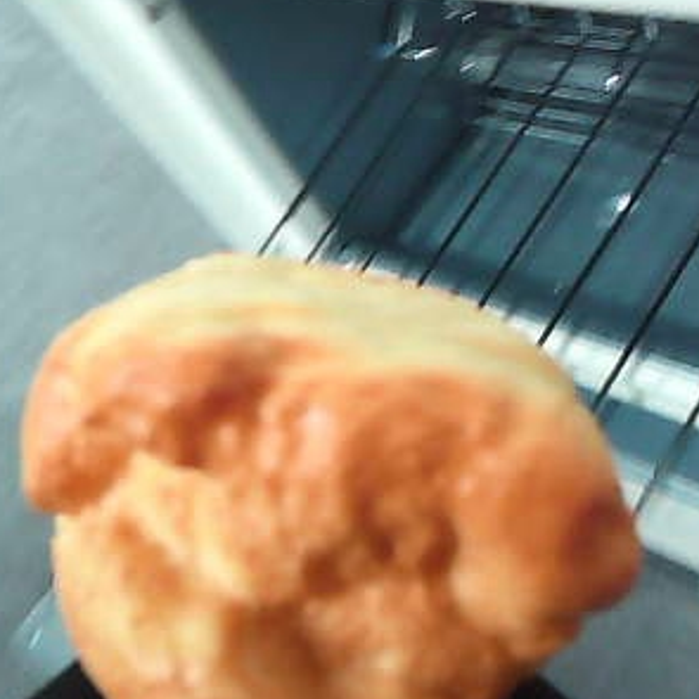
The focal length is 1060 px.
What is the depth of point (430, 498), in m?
0.078
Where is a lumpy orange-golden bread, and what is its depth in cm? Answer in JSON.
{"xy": [318, 550], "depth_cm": 7.6}
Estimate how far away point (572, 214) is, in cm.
37.2
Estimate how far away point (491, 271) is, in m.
0.373
